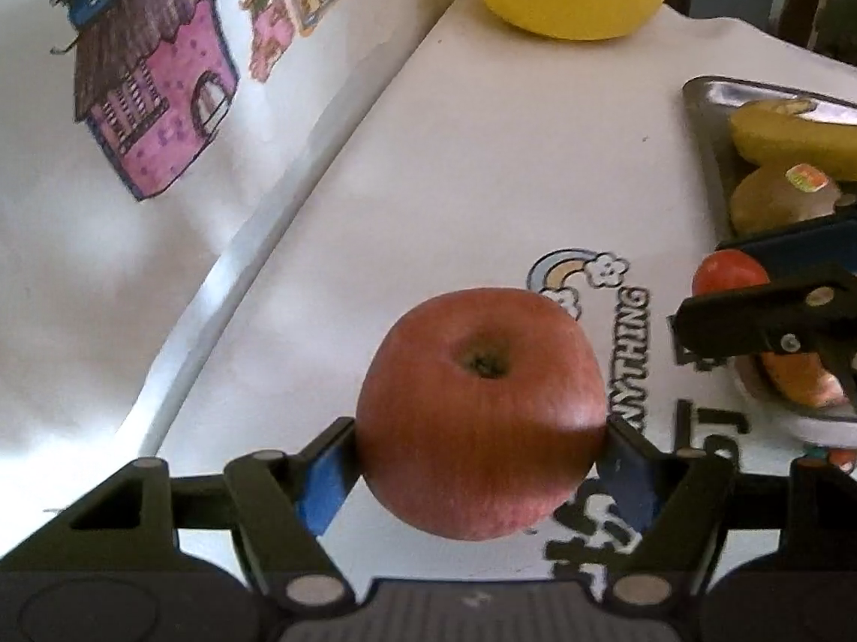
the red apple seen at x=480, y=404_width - 6cm
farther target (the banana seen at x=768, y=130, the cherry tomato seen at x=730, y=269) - the banana
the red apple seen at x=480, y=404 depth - 12cm
